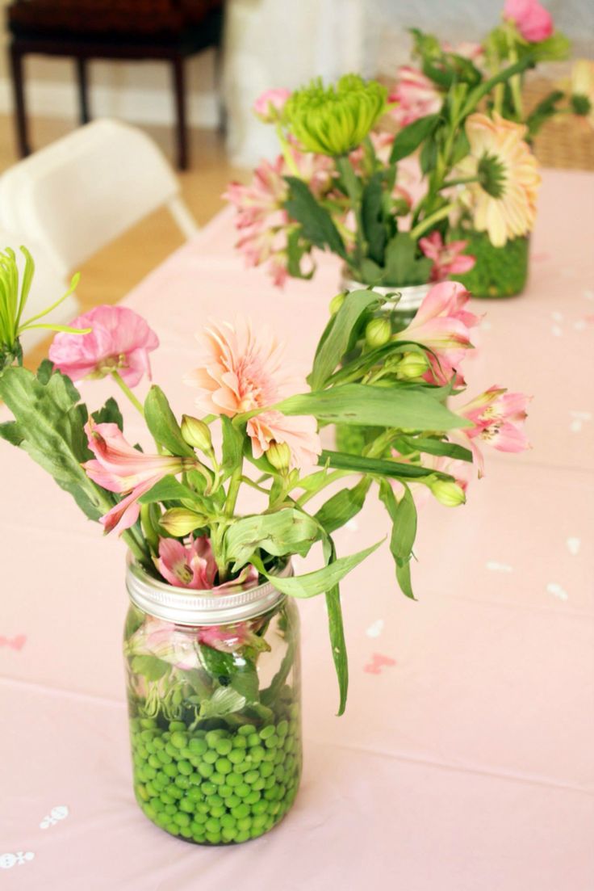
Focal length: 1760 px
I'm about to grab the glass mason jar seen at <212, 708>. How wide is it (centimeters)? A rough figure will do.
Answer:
Around 8 centimeters.
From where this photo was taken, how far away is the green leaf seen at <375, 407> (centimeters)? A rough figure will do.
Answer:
Around 77 centimeters.
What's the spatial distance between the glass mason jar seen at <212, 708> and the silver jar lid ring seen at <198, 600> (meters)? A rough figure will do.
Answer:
Around 0.06 meters.
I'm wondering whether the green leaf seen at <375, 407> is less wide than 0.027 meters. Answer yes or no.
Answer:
Yes.
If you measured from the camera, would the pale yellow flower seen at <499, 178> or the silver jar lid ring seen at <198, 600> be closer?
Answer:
The silver jar lid ring.
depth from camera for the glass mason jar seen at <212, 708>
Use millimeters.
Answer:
Around 841 millimeters.
